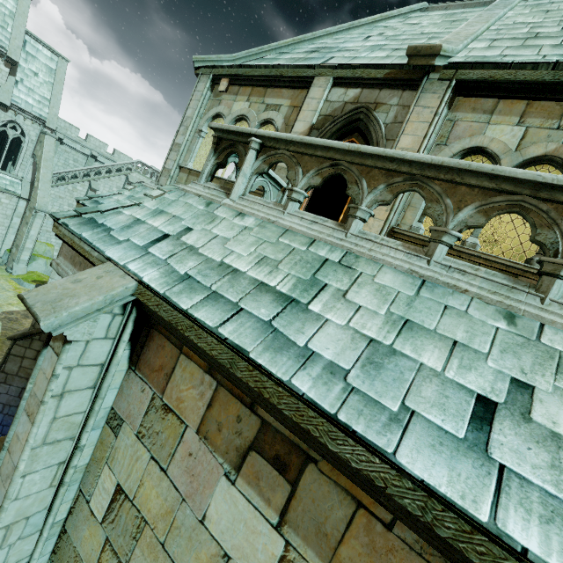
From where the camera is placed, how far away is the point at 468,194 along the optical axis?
298cm

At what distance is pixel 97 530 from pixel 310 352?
3.79m

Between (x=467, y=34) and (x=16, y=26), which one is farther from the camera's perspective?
(x=16, y=26)

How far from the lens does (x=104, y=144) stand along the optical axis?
3434 cm

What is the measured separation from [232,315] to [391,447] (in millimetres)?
1708

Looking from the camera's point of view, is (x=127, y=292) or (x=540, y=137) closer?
(x=127, y=292)

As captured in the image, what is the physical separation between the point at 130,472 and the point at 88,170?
34.0 m

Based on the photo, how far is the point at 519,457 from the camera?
1.75 metres

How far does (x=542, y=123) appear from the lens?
15.3ft

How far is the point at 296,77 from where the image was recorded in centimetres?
713

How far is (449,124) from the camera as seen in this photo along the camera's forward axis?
5.36 m

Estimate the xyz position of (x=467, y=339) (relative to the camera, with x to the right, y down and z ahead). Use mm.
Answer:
(1563, 484, 2365)

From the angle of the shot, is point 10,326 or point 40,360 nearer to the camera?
point 40,360

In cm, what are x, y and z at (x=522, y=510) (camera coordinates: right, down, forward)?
(134, 128, 157)

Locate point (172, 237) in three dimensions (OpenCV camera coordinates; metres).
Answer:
(-1.53, -0.63, 3.97)

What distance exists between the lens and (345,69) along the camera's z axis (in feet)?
21.1

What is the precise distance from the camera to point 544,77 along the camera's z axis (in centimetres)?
459

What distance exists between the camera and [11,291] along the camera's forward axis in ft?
66.0

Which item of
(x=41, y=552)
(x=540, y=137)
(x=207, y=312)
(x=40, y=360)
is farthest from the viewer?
(x=540, y=137)

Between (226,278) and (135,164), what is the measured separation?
35.7 m

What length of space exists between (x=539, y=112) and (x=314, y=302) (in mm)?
5342

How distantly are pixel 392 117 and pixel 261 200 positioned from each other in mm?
3668

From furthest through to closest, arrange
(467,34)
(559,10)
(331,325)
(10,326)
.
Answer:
1. (10,326)
2. (559,10)
3. (467,34)
4. (331,325)
